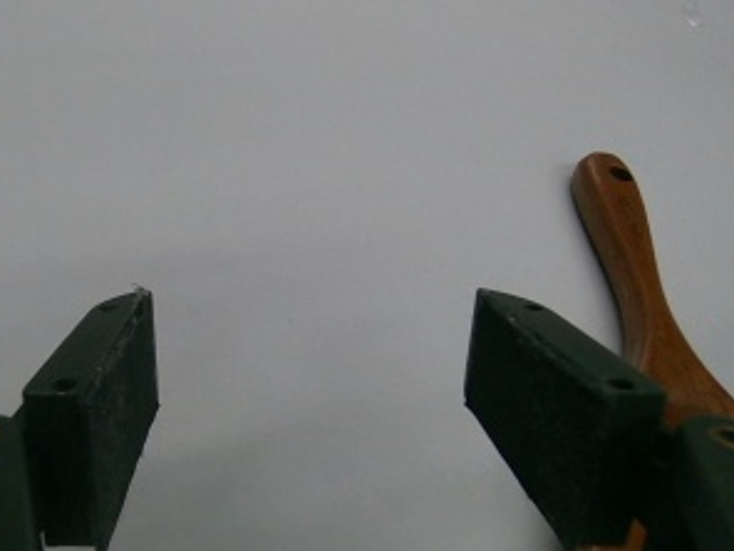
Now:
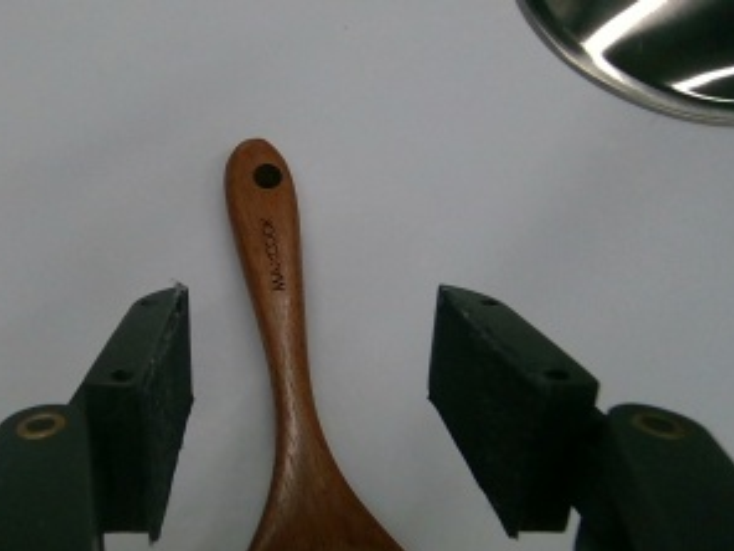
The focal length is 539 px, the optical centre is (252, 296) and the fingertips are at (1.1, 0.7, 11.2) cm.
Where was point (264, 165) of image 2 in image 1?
[615, 166]
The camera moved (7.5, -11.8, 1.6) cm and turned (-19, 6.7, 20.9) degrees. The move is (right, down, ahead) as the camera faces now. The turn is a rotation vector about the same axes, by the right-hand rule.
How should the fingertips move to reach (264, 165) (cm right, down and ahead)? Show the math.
Same point in image 1: (615, 166)
Lens distortion: small
Without the rotation = (615, 166) rotated by (19, -6.7, -20.9) degrees = (478, -161)
Shift in y = -161 − 165 = -326 px
Pixels from centre = -161 − 296 = -457 px
Depth = (focal length × move down − pixels from centre × move ahead) / shift = (539 × (-11.8) − (-457) × 1.6) / (-326) = (-6360.2 − (-731.2)) / (-326) = -5629 / (-326) = 17.3 cm
Right of the camera = (x − centre x) × depth / focal length = (264 − 252) × 17.3 / 539 = 0.4 cm
Down from the camera = (y − centre y) × depth / focal length = (165 − 296) × 17.3 / 539 = -4.2 cm
Offset = (right, down, depth) − fingertips = (0.4, -4.2, 17.3) − (1.1, 0.7, 11.2) = (-0.7, -4.9, 6.1) cm
If I closed now, would that point be between the fingertips? no
